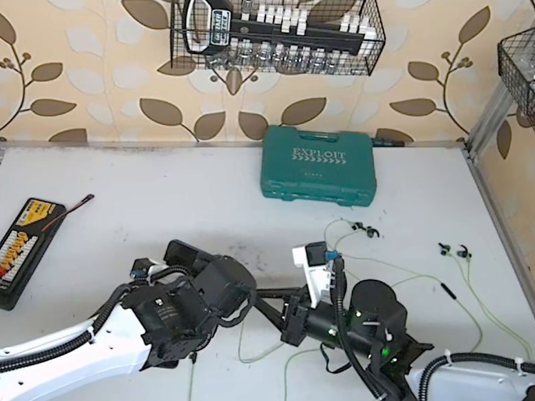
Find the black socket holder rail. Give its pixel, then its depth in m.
(262, 34), 0.852 m
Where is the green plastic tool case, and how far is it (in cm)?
(341, 169), 112.7 cm
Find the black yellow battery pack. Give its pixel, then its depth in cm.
(5, 278), 95.9 cm
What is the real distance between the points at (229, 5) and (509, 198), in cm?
80.5
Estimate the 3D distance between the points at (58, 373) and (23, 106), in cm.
85.7
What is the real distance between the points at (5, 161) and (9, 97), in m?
0.155
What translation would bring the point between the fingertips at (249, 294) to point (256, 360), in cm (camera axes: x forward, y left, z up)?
9.2, -2.2, -13.5
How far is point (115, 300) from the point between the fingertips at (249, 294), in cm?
31.1
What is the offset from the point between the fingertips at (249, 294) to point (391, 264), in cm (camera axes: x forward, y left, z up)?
21.7, -30.7, 1.8
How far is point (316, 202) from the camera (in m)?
1.104
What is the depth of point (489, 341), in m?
0.926
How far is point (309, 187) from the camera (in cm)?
109.4
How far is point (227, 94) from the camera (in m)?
1.163
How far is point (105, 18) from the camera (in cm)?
101.4
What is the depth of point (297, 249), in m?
0.750
